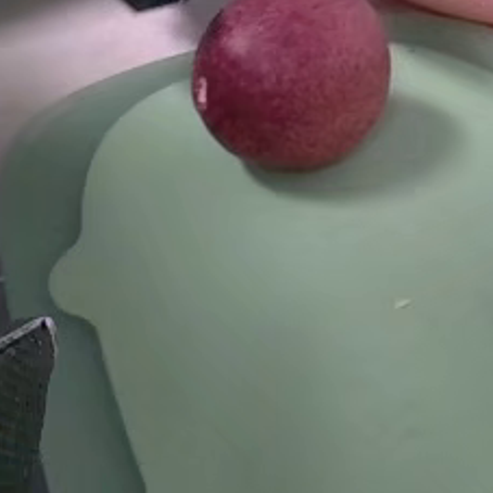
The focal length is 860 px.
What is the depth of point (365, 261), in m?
0.254
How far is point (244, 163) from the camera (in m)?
0.290
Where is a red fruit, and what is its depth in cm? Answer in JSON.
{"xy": [292, 64], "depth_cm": 25.1}
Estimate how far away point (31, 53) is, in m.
0.358
